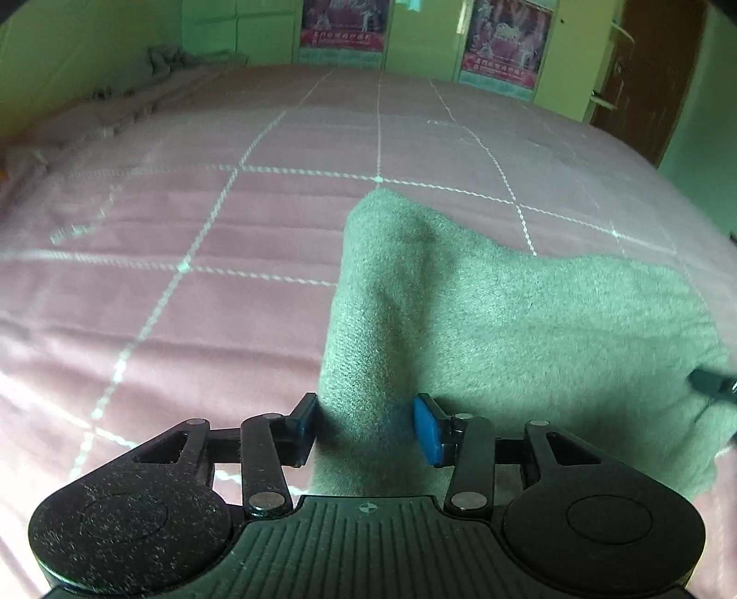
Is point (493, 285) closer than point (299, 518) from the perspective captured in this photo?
No

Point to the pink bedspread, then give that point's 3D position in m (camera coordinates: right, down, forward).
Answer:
(184,230), at (-0.175, -0.092, 0.283)

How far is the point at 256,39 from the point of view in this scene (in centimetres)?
118.1

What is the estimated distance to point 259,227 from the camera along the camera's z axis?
0.290 meters

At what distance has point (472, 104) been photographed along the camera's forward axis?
0.726m

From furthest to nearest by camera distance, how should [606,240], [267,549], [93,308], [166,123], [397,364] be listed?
1. [166,123]
2. [606,240]
3. [93,308]
4. [397,364]
5. [267,549]

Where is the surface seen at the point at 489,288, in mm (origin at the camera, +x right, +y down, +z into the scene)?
(78, -27, 218)

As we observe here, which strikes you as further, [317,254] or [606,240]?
[606,240]

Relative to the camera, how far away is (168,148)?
1.283 ft

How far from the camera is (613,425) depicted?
0.529 ft

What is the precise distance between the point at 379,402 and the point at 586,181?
0.560m

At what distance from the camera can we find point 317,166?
36.3 centimetres

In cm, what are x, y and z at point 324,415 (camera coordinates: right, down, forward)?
(-2.0, 3.7, 14.6)

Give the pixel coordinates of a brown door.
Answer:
(645, 78)

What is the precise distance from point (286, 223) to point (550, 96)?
1883 mm

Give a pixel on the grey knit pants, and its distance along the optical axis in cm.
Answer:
(529, 322), 20.7 cm

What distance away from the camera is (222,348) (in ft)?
0.706

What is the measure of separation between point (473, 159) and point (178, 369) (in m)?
0.438

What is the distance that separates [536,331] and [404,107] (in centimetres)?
59.1

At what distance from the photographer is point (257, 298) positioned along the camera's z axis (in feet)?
0.799
